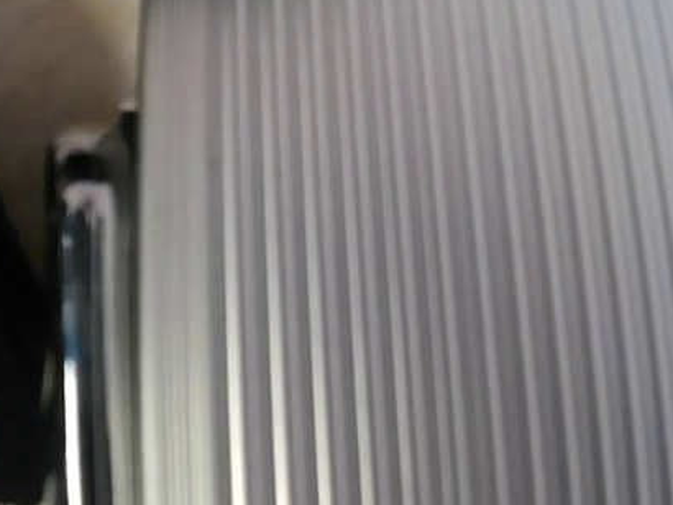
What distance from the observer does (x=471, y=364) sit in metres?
0.099

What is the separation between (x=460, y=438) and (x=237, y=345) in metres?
0.029

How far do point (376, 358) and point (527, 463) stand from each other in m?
0.022

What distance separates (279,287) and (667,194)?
0.170 feet

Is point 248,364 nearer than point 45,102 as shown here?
Yes

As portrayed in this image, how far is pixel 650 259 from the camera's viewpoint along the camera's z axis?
103 millimetres

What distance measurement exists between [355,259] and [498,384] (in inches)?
0.91

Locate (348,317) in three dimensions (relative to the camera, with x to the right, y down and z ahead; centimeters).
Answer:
(0.1, 0.8, 10.1)

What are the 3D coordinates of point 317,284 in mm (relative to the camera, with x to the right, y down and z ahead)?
(-2, 4, 102)

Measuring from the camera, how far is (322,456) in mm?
97

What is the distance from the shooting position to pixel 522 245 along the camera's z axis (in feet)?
0.337

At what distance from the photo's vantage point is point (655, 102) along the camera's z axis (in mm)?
109

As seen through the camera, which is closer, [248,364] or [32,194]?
[248,364]

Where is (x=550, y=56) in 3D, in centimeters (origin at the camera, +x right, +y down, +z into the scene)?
(2.9, -2.7, 11.0)

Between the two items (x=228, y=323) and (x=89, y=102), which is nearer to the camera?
(x=228, y=323)

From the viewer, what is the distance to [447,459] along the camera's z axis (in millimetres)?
97

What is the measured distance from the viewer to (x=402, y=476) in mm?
97

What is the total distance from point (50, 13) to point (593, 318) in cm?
12.7

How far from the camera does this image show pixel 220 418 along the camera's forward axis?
99mm

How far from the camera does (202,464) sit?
0.318 ft
